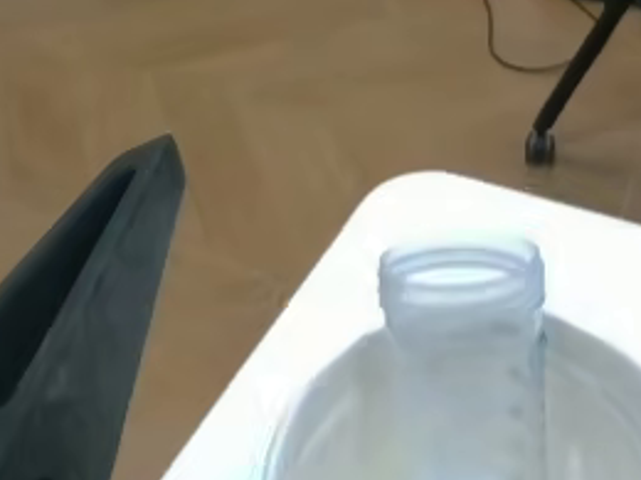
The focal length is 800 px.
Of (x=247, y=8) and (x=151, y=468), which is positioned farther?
(x=247, y=8)

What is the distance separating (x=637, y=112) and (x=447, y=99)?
1.187 ft

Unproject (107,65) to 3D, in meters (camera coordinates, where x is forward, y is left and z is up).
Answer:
(1.716, 0.435, 0.367)

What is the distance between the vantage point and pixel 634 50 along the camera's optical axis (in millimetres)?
1559

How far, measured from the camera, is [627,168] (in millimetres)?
1323

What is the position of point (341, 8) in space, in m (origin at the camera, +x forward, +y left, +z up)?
(1.788, -0.052, 0.525)

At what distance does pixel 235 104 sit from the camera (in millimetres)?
1569

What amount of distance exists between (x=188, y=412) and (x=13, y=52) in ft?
3.47

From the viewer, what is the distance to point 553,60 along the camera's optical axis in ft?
5.15

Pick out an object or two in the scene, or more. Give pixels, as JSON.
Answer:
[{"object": "clear ribbed plastic tube", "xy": [467, 400]}]

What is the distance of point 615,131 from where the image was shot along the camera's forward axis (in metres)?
1.40

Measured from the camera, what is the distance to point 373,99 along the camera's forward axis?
153.7 cm

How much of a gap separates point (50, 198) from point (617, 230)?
4.185ft

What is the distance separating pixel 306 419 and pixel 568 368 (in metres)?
0.05

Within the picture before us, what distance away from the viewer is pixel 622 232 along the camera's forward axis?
287mm

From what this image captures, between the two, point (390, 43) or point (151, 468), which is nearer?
point (151, 468)

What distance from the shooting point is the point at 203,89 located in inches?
63.88

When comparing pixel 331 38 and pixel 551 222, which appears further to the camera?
pixel 331 38
